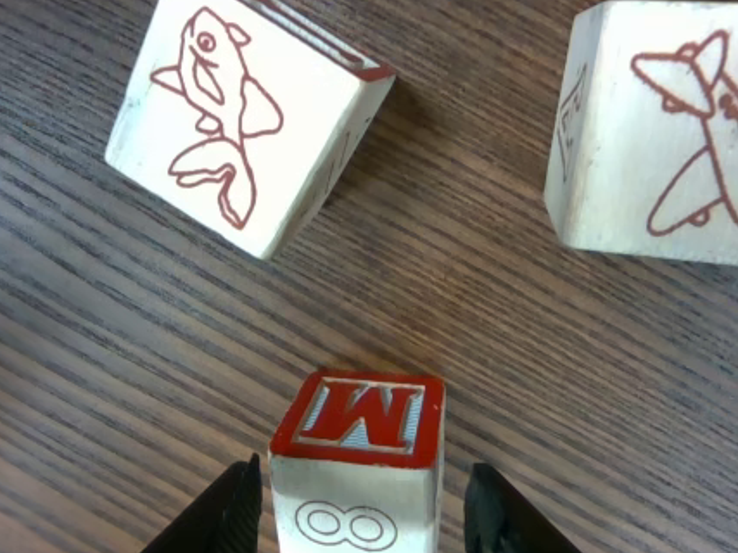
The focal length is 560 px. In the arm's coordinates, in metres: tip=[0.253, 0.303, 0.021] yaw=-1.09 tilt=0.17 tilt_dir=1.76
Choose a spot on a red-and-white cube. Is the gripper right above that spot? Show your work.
Red-and-white cube: pixel (358, 441)
Where the gripper would land: (363, 481)
Error right in the picture ≈ -0.002 m
Error up in the picture ≈ 0.003 m
Picture right, in the arm's axes = (cos(yaw), sin(yaw)) = (cos(-1.09), sin(-1.09)) = (0.462, -0.887)
Picture up, in the arm's axes = (-sin(yaw), cos(yaw)) = (0.887, 0.462)
Move = error right * picture right + error up * picture up = -0.002 * (0.462, -0.887) + 0.003 * (0.887, 0.462) = (0.002, 0.003) m
Goal = tip + move = (0.253, 0.303) + (0.002, 0.003) = (0.255, 0.306) m
Distance to move = sqrt(0.002^2 + 0.003^2) = 0.004 m
Lined up (within 0.02 m)? 0.004 < 0.02, so yes
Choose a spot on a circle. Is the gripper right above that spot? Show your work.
Circle: pixel (365, 527)
Where the gripper would land: (363, 481)
Error right in the picture ≈ 0.001 m
Error up in the picture ≈ -0.011 m
Picture right, in the arm's axes = (cos(yaw), sin(yaw)) = (cos(-1.09), sin(-1.09)) = (0.462, -0.887)
Picture up, in the arm's axes = (-sin(yaw), cos(yaw)) = (0.887, 0.462)
Move = error right * picture right + error up * picture up = 0.001 * (0.462, -0.887) + (-0.011) * (0.887, 0.462) = (-0.009, -0.006) m
Goal = tip + move = (0.253, 0.303) + (-0.009, -0.006) = (0.244, 0.297) m
Distance to move = sqrt((-0.009)^2 + (-0.006)^2) = 0.011 m
Lined up (within 0.02 m)? 0.011 < 0.02, so yes
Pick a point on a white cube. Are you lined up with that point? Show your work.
White cube: pixel (254, 95)
Where the gripper would land: (363, 481)
Error right in the picture ≈ -0.015 m
Error up in the picture ≈ 0.063 m
Picture right, in the arm's axes = (cos(yaw), sin(yaw)) = (cos(-1.09), sin(-1.09)) = (0.462, -0.887)
Picture up, in the arm's axes = (-sin(yaw), cos(yaw)) = (0.887, 0.462)
Move = error right * picture right + error up * picture up = -0.015 * (0.462, -0.887) + 0.063 * (0.887, 0.462) = (0.049, 0.042) m
Goal = tip + move = (0.253, 0.303) + (0.049, 0.042) = (0.302, 0.345) m
Distance to move = sqrt(0.049^2 + 0.042^2) = 0.065 m
Lined up (within 0.02 m)? 0.065 >= 0.02, so no
